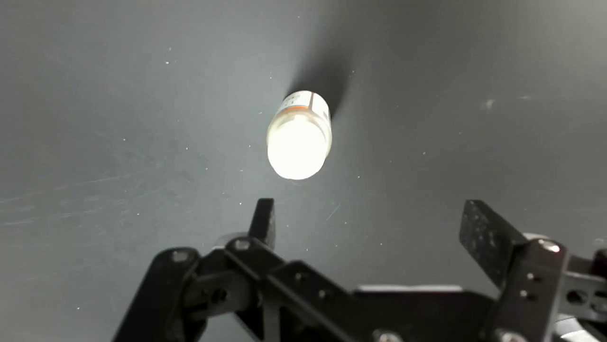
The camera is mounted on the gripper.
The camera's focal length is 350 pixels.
camera to the tabletop at pixel x=403, y=156 distance pls
Report lengths in centimetres.
=> 35.8 cm
From the camera, how far is the spot at pixel x=522, y=150? Report lengths in centimetres.
=> 35.0 cm
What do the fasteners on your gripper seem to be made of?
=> Shiny metal
In terms of distance from the camera, by what margin does the spot at pixel x=62, y=159 exceed the spot at pixel x=585, y=275? Report lengths in centimetres.
=> 26.6 cm
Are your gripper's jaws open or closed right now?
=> The jaws are open, with a wide gap between them.
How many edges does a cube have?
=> Twelve edges
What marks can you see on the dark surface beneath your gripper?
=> It has small pale specks scattered over it and some faint light scratches.
